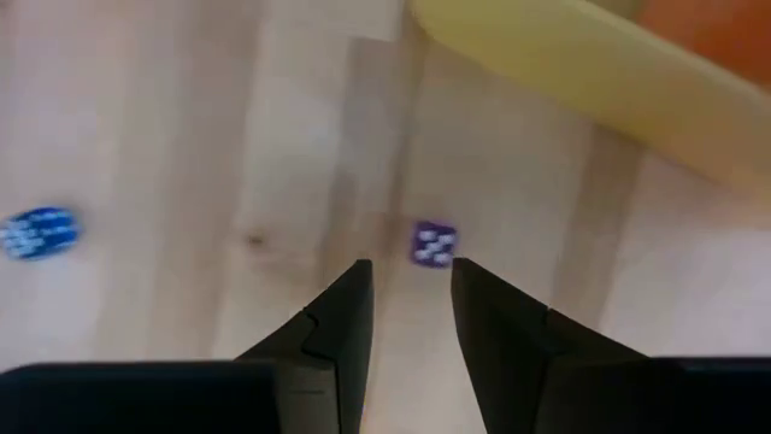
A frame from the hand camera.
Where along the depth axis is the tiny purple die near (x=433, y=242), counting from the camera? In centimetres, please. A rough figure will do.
13
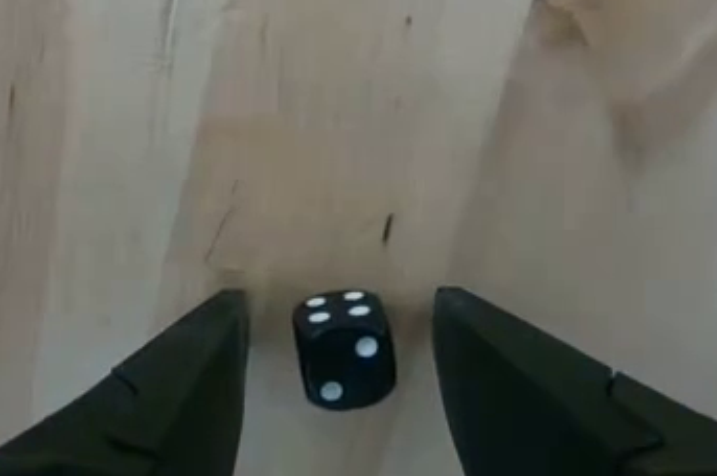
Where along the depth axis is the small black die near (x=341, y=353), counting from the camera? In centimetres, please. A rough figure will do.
11
